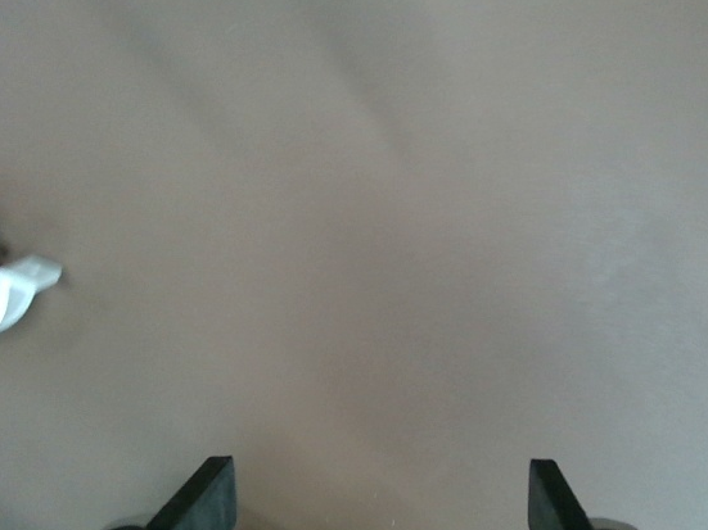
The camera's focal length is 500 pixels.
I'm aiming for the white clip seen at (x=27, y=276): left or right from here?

left

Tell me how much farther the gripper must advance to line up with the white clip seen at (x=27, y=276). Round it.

approx. 0.17 m

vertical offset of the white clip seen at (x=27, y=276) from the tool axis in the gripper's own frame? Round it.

0.06 m up

